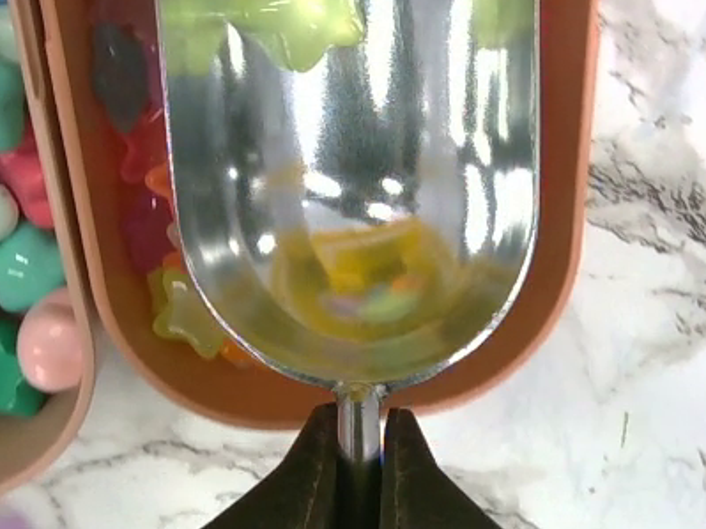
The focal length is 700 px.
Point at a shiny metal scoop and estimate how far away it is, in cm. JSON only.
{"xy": [360, 190], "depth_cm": 11.6}
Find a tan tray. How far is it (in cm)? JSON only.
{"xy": [222, 391], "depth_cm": 15.6}
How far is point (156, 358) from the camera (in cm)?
14.9
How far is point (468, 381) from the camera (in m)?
0.165
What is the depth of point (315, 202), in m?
0.116
